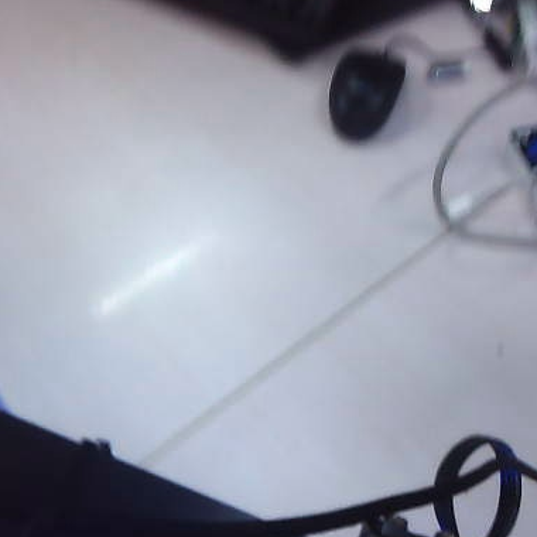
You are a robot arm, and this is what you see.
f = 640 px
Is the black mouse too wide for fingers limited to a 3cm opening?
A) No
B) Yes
B
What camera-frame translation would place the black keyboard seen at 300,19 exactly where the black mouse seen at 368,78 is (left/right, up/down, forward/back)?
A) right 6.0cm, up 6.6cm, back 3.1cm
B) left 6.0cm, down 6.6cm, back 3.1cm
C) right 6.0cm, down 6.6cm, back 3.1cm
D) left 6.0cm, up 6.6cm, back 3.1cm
C
